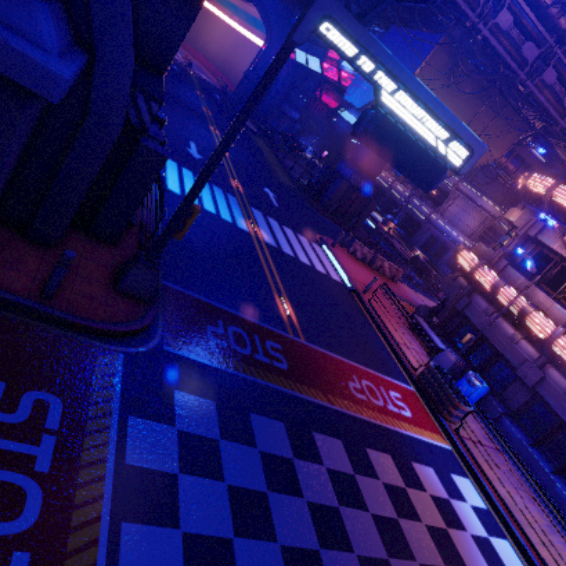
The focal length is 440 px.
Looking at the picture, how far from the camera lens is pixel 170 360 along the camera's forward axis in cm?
940

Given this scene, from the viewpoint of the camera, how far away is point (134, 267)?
9713mm

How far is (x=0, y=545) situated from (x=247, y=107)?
7.70 m

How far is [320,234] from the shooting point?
27748 millimetres

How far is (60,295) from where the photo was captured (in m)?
8.55

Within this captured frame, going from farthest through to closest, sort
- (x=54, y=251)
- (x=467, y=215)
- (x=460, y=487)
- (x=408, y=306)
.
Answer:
(x=467, y=215), (x=408, y=306), (x=460, y=487), (x=54, y=251)

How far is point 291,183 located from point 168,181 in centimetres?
1929

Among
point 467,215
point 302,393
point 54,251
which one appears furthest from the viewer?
point 467,215

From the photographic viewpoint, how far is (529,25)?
24.4 metres

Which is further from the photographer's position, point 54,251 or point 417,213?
point 417,213

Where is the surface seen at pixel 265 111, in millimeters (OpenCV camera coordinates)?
(-2215, -21711, 55102)

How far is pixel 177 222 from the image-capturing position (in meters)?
9.55

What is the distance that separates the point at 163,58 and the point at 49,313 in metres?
6.14

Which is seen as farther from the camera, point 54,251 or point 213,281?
point 213,281

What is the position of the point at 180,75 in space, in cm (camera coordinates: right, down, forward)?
(-1083, -2211, 4632)

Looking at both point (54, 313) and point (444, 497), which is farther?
point (444, 497)

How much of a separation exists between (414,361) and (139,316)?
12.9 metres

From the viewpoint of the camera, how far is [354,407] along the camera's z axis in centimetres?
1283

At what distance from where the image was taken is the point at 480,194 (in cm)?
4690

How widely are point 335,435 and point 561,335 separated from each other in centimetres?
1092

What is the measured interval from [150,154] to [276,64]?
3658mm

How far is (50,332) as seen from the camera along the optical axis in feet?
26.1

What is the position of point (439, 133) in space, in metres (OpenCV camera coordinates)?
(3.53, -3.38, 9.85)
